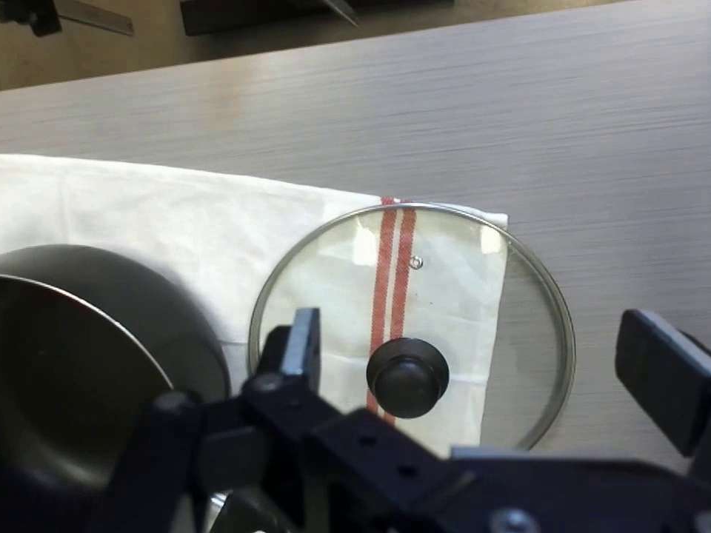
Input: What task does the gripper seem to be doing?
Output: Handling a pot lid, perhaps to cover a pot
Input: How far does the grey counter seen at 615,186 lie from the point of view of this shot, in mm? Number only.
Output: 368
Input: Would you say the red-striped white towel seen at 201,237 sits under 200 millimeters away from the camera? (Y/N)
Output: N
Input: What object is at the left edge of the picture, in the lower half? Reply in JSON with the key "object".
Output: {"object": "dark cooking pot"}
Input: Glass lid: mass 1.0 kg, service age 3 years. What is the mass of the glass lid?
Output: 1.0 kg
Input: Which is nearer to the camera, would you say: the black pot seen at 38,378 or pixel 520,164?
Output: pixel 520,164
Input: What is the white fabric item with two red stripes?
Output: A kitchen towel
